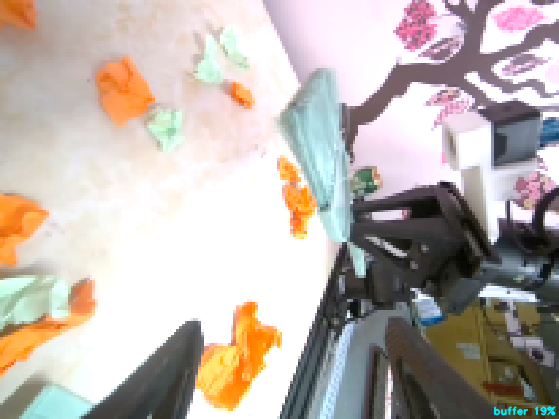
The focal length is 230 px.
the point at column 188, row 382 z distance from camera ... 0.090 metres
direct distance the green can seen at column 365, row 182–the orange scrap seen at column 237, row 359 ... 0.417 metres
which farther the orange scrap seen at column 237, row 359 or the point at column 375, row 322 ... the point at column 375, row 322
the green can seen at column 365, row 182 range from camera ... 0.536 metres
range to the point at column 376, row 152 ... 0.660 metres
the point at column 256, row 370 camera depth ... 0.305 metres
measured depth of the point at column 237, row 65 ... 0.423 metres
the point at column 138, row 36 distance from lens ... 0.295 metres
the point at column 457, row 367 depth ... 2.799 metres
